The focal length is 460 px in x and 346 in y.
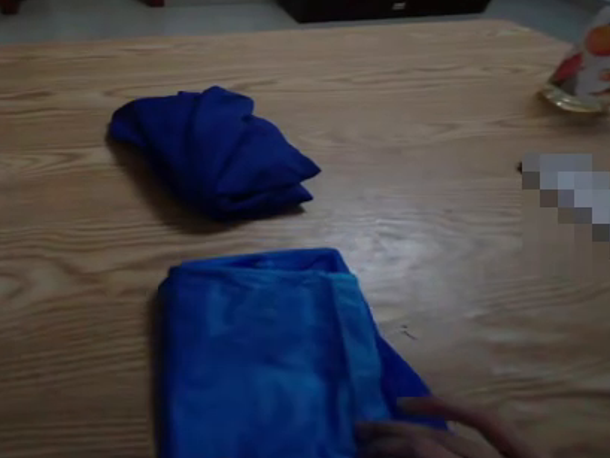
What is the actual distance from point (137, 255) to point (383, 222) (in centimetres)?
23.6

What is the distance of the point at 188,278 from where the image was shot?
1.168ft

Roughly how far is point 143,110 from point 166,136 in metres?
0.057

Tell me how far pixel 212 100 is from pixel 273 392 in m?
0.329

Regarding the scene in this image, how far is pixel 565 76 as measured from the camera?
65.1 cm

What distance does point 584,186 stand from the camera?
1.861 ft

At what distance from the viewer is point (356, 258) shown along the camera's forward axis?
45.2 centimetres

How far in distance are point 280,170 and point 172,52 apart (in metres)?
0.419

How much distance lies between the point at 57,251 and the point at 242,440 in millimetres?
224

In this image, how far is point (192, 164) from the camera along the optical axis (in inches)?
16.63

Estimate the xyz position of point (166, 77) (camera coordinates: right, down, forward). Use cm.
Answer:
(-19.8, -28.6, 61.2)

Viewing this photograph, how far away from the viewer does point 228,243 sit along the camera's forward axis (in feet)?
1.435

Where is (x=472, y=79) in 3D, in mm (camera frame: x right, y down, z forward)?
(253, -295, 710)

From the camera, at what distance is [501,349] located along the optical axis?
43.1 centimetres

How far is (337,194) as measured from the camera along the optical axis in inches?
19.85

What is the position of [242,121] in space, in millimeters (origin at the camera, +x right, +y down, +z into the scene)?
(-61, -143, 468)

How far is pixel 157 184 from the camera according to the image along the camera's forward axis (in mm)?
450
